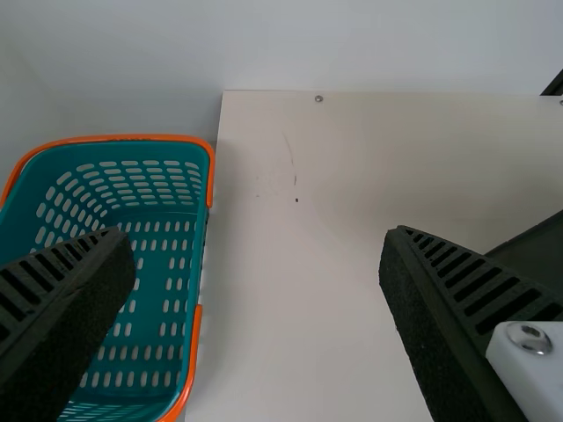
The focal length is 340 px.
The surface at [253, 59] is how far from the camera? Round it.
The surface at [253, 59] sits about 0.56 m away.
Where along the depth axis is the surface at [397, 193], counting from the camera? Round it.
0.52 m or so.
Depth-wise, the surface at [381, 69] or the surface at [2, 227]: which comes first?
The surface at [2, 227] is closest.
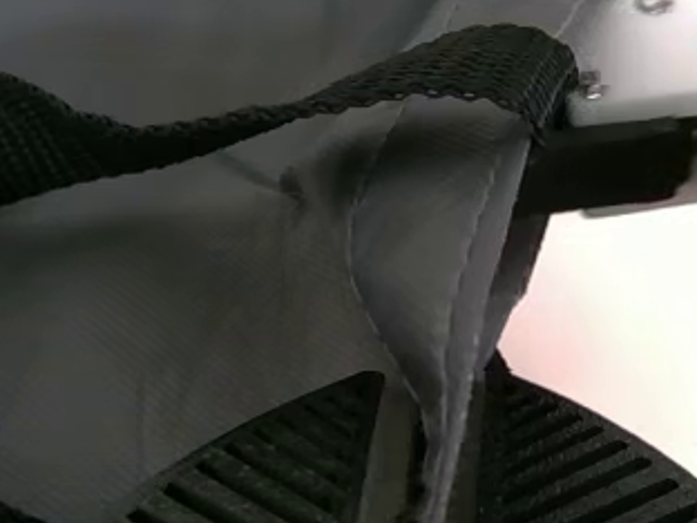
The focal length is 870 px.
The surface at [686, 352] is how far from the camera? Round it.
The surface at [686, 352] sits about 0.41 m away.
Where along the depth axis is the surface at [115, 41], counting from the camera? Round it.
0.32 m or so.
Depth-wise, the surface at [664, 278] or the surface at [148, 258]: which comes first?
The surface at [148, 258] is closest.
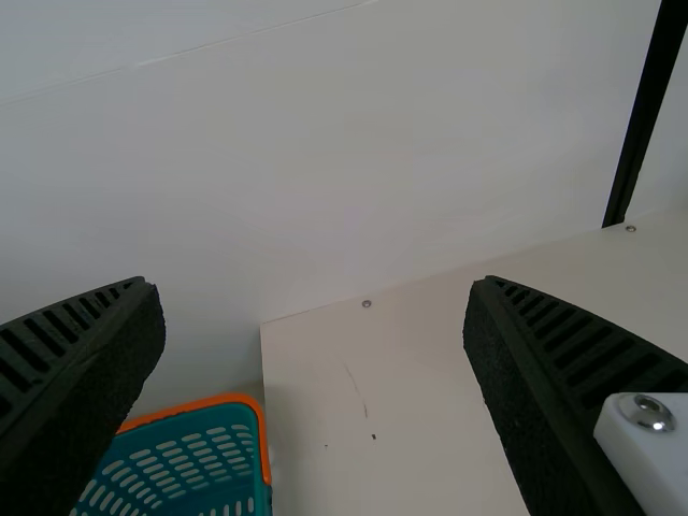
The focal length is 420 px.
The surface at [461, 125] is how far from the camera? Round it.
The surface at [461, 125] sits about 0.51 m away.
Where along the depth axis is the surface at [11, 218], counting from the camera? Round it.
0.47 m or so.
Depth-wise, the surface at [338, 48] or the surface at [312, 316]: which comes first?
The surface at [338, 48] is closest.
